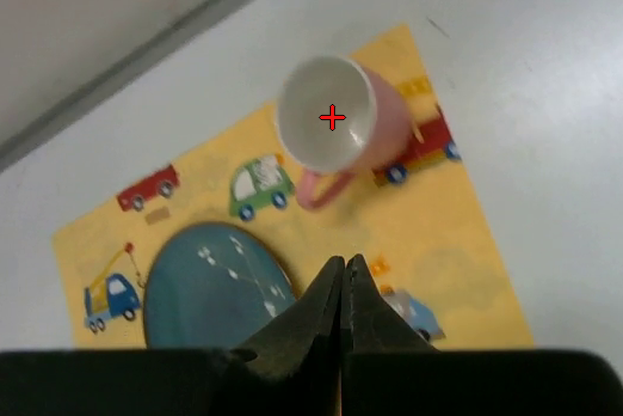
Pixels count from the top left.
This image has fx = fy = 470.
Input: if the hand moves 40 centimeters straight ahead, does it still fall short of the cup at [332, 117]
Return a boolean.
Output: false
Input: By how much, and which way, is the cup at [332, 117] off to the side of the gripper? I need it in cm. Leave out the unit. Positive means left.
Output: 1.8
